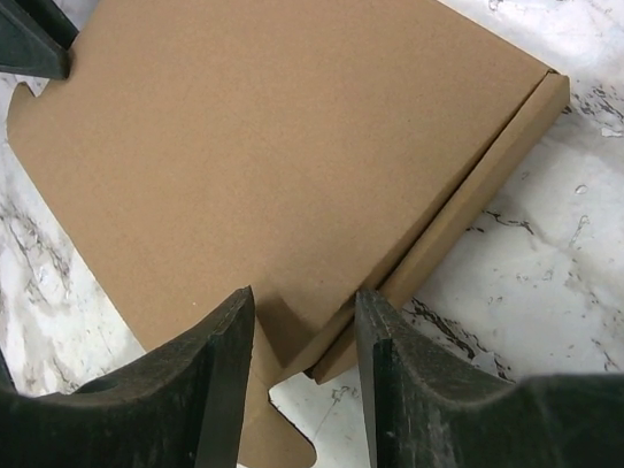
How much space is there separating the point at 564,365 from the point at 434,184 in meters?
0.079

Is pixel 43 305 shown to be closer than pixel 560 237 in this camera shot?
No

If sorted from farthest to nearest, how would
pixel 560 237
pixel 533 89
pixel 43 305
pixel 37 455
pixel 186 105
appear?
pixel 43 305 > pixel 186 105 > pixel 560 237 > pixel 533 89 > pixel 37 455

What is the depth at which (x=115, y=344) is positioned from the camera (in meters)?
0.283

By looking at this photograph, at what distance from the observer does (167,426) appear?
66 millimetres

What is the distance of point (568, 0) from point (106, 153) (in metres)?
0.185

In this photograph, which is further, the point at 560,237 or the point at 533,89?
the point at 560,237

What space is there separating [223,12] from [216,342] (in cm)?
14.2

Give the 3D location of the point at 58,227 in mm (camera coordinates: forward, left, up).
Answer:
(317, 176, 5)

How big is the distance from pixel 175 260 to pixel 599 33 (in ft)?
0.547

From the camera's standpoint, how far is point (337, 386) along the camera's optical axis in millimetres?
199

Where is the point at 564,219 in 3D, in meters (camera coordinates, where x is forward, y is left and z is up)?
(0.152, -0.087, 0.005)

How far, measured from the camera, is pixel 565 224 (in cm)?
15.2

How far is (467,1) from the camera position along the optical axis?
169 mm

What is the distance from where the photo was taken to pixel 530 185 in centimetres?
15.8

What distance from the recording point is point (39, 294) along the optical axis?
0.330m

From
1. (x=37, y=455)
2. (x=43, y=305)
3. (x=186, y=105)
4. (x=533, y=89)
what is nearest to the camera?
(x=37, y=455)

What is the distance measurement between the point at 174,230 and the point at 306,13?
0.094 metres

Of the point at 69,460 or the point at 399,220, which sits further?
the point at 399,220

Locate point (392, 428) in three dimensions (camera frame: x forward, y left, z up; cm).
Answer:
(8.4, -1.5, -3.7)

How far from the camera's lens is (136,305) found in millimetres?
175

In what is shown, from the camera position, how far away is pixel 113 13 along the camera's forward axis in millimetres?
209

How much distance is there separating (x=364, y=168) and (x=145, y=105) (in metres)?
0.102
